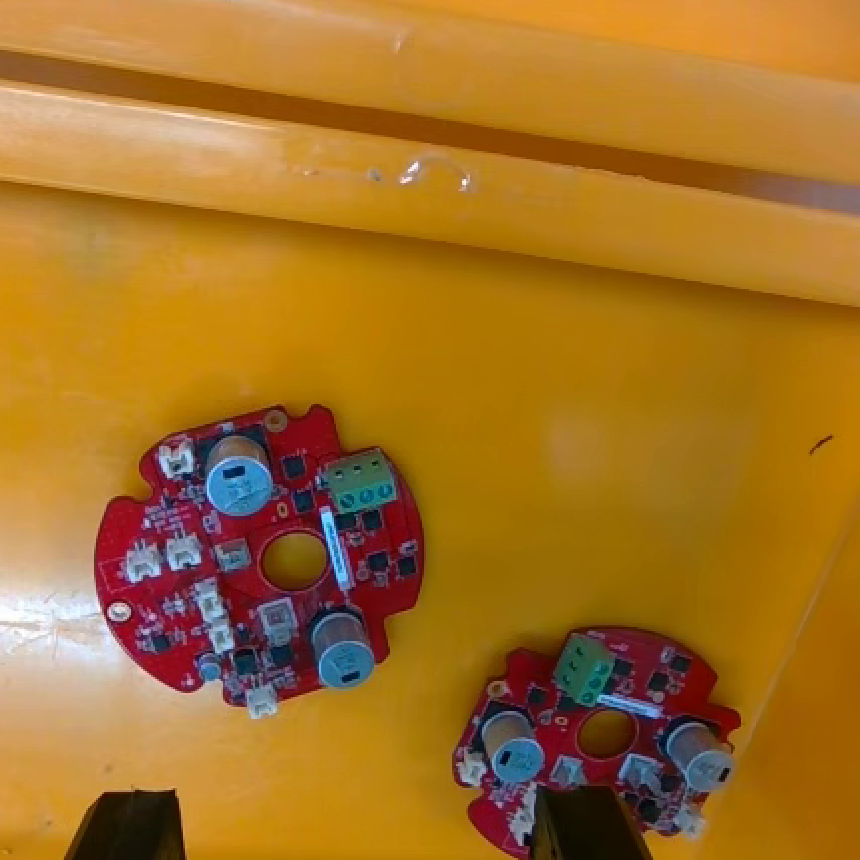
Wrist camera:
Planning a pinch grasp on the round red circuit board located at [184, 590]: how wide is it? Give it in cm. Number only. -> 9.0
What's the camera depth reading for the round red circuit board located at [184, 590]? Give it in cm. Number only. -> 21.5
